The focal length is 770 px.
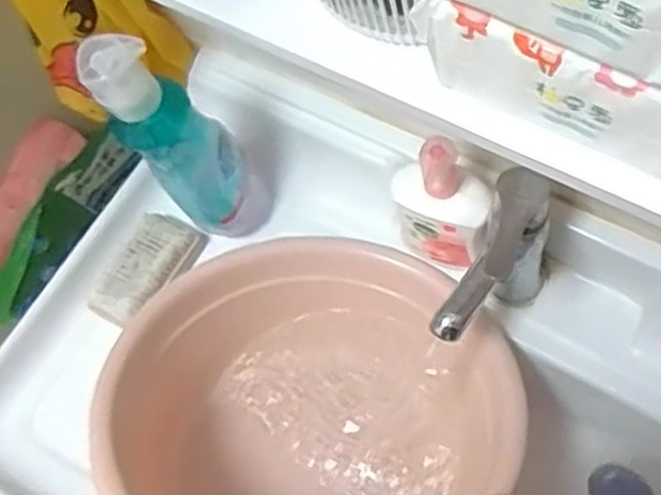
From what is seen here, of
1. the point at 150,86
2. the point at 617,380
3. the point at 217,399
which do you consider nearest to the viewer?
the point at 150,86

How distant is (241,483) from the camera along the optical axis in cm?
74.9

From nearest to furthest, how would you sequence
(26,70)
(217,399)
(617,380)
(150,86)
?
(150,86), (617,380), (217,399), (26,70)

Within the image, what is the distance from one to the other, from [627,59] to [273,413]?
0.581m

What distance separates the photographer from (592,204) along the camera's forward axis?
2.236 feet

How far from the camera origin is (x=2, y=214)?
1157mm

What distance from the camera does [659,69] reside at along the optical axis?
0.300 meters

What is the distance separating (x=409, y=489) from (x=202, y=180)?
0.352 m

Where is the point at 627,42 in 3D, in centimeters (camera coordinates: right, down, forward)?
(12.1, -8.4, 29.5)

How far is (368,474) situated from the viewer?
759 mm

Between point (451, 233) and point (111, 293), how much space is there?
0.338m

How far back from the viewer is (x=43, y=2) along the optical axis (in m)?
0.793

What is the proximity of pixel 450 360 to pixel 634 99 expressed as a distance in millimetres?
477

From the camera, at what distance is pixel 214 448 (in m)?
0.774

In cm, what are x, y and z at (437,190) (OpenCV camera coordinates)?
(9.1, -4.8, 63.5)

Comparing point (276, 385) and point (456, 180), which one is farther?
point (276, 385)

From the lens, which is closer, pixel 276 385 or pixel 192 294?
pixel 192 294

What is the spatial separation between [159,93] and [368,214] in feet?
0.862

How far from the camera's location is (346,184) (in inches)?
31.82

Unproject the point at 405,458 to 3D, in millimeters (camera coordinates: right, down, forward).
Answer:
(77, 208, 767)

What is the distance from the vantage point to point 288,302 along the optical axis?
0.807 m

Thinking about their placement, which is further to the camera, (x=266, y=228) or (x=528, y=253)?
(x=266, y=228)

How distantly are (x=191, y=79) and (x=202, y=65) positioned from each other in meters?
0.020
